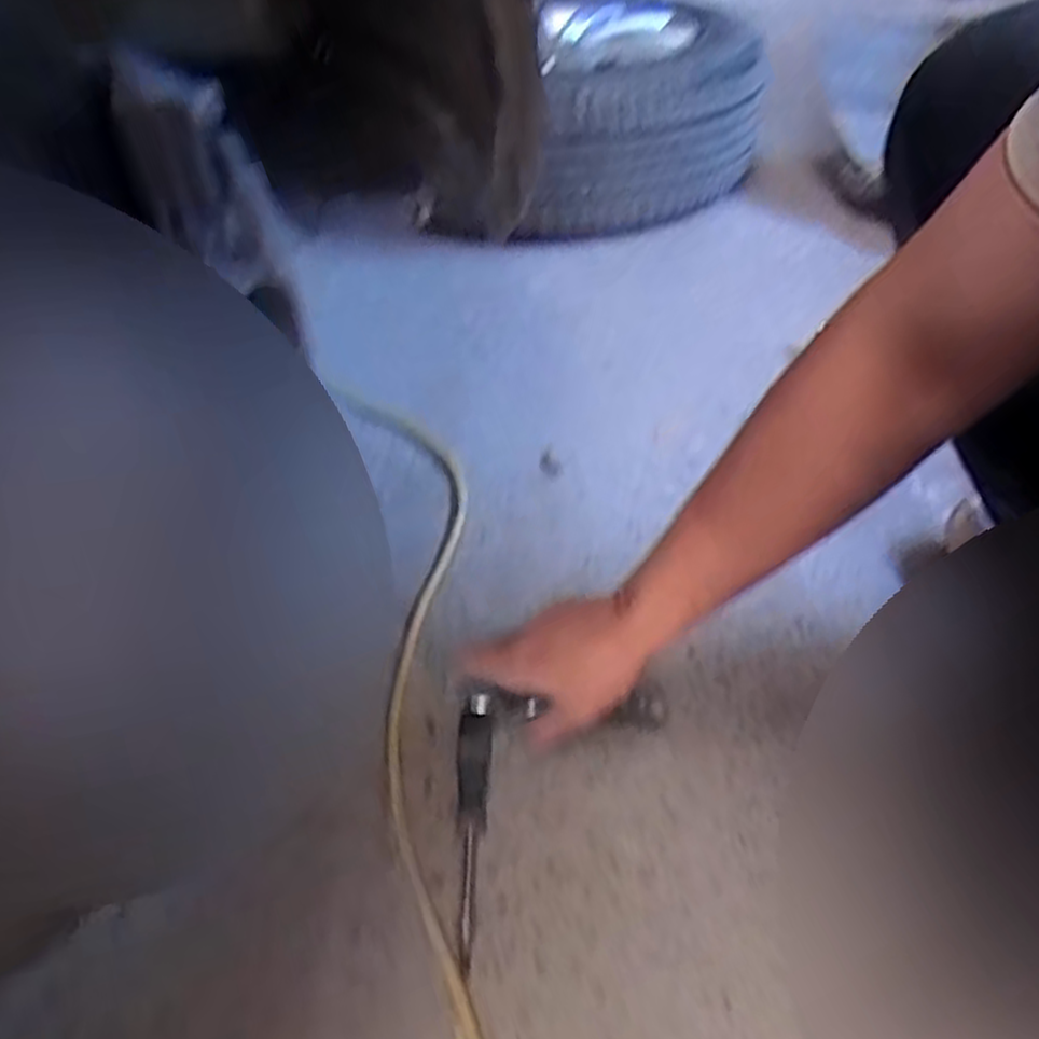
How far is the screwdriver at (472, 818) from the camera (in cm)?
56.6
